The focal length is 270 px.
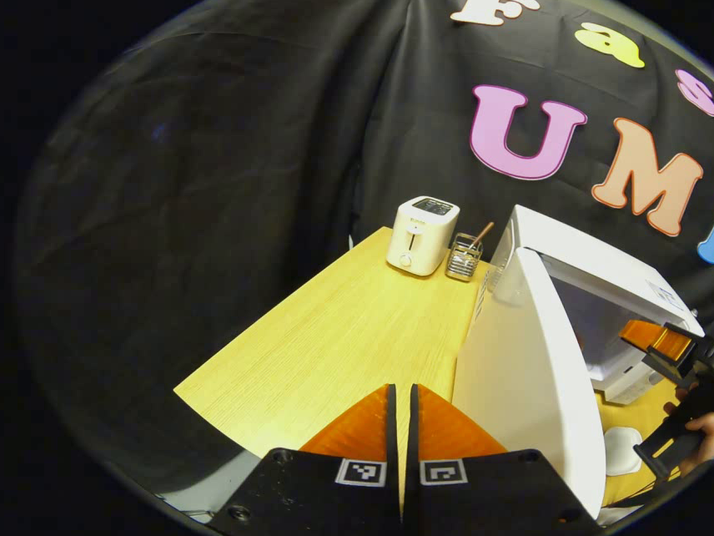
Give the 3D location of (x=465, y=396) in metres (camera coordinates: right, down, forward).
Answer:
(0.121, 0.174, 0.261)

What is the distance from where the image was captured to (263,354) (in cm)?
34.8

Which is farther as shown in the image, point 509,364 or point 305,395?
point 305,395

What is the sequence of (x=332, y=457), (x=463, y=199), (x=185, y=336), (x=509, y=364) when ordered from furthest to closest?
(x=463, y=199)
(x=185, y=336)
(x=509, y=364)
(x=332, y=457)

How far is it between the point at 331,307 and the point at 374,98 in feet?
2.347

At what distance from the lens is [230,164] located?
17.15 inches

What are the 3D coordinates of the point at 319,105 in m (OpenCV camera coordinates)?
(-0.115, -0.453, 0.545)

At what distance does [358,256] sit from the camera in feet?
1.987

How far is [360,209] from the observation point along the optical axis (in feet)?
2.788

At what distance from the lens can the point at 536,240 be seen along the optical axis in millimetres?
297

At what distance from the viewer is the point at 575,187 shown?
1.678 feet

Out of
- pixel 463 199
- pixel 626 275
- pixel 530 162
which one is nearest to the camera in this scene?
pixel 626 275

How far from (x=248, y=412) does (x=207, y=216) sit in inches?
14.84

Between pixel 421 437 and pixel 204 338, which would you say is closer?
pixel 421 437

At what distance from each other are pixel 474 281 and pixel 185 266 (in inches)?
24.30

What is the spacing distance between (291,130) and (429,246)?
423mm

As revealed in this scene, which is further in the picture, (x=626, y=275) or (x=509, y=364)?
(x=626, y=275)

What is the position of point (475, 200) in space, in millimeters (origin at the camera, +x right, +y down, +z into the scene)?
(341, -229, 703)

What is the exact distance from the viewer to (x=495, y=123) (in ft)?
1.887

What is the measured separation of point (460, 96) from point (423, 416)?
33.81 inches

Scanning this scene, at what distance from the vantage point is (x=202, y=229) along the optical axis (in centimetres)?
43.8

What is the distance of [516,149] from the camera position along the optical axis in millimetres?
576

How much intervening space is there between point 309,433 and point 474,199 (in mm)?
754
